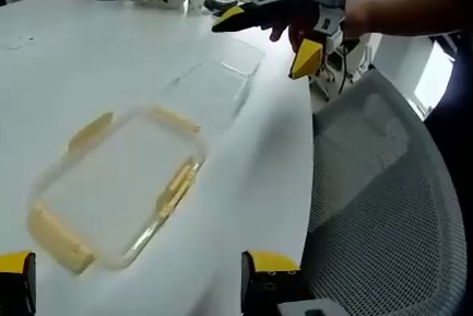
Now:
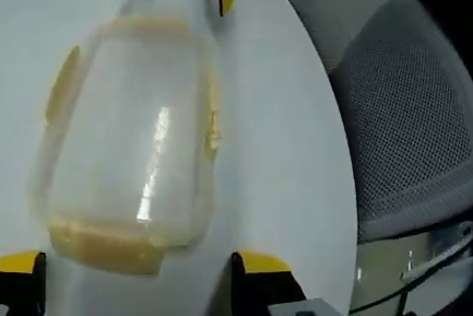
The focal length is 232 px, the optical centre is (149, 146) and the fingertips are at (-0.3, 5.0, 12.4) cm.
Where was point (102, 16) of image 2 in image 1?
[146, 98]
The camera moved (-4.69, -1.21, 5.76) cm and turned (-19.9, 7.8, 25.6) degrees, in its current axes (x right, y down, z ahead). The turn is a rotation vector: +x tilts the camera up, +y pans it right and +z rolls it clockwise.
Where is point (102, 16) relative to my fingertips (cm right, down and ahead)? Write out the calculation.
Same point in image 1: (146, 98)
Lens distortion: too large to triangulate
Estimated depth ≈ 21.5 cm
Right of the camera ≈ -5.0 cm
Down from the camera ≈ -13.7 cm
Offset = (right, down, depth) - fingertips = (-5.0, -13.7, 21.5) - (-0.3, 5.0, 12.4) = (-4.7, -18.7, 9.1) cm
If I closed now, would that point be between the fingertips? no
